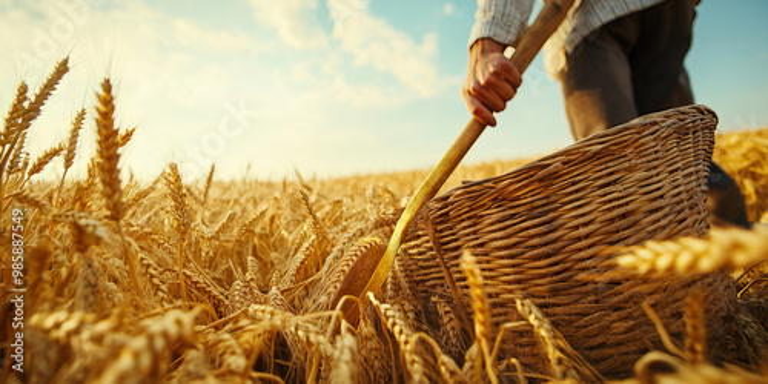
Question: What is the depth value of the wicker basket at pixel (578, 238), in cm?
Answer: 57

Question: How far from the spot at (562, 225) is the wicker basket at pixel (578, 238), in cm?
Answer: 3

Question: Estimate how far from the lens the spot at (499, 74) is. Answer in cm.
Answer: 76

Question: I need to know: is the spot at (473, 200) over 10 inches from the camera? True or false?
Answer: True

